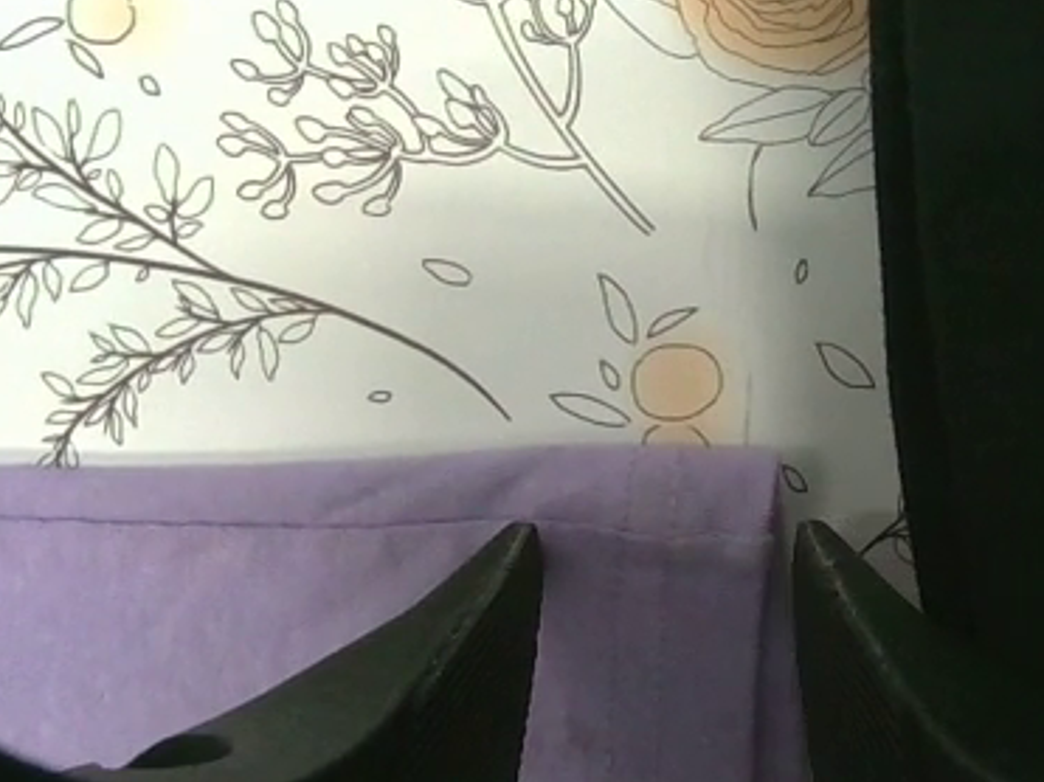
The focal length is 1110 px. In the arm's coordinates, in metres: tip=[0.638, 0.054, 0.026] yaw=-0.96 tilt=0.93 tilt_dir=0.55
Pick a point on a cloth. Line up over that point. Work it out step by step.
Cloth: pixel (68, 617)
Going straight down, the gripper lands at: (660, 544)
Offset right in the picture ≈ -0.082 m
Offset up in the picture ≈ -0.010 m
Picture right, in the arm's axes = (cos(yaw), sin(yaw)) = (cos(-0.96), sin(-0.96)) = (0.574, -0.819)
Picture up, in the arm's axes = (-sin(yaw), cos(yaw)) = (0.819, 0.574)
Move = offset right × picture right + offset up × picture up = -0.082 × (0.574, -0.819) + (-0.010) × (0.819, 0.574) = (-0.055, 0.061) m
Goal = tip + move = (0.638, 0.054) + (-0.055, 0.061) = (0.583, 0.115) m
Length of the move = √((-0.055)² + 0.061²) = 0.082 m
Lined up already (within 0.02 m)? 0.082 ≥ 0.02, so no
